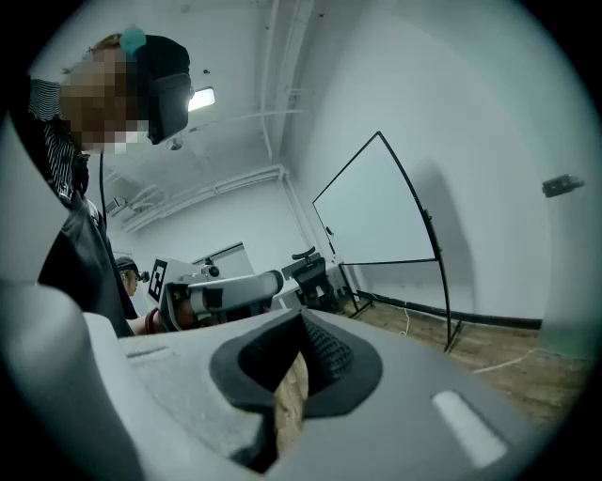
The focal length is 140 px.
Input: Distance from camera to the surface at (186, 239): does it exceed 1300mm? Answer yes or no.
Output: yes
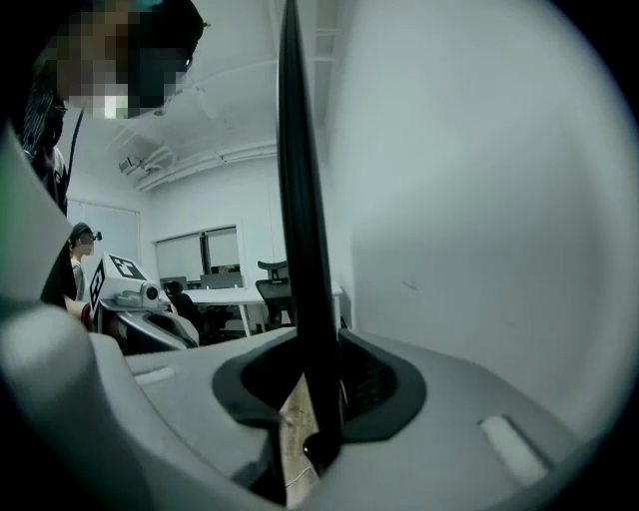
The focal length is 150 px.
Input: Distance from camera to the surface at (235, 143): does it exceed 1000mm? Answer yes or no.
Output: yes
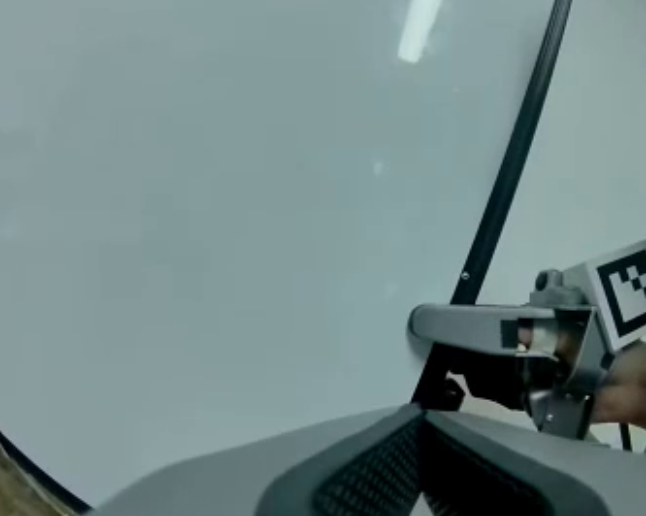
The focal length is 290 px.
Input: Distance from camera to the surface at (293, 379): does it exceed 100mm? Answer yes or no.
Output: yes
